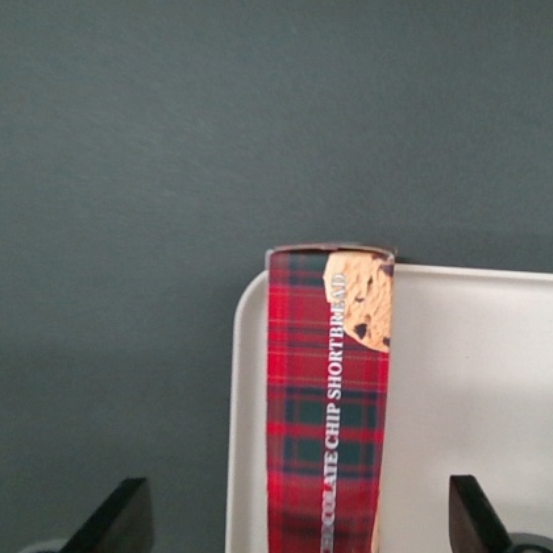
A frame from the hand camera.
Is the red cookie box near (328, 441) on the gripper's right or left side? My answer: right.
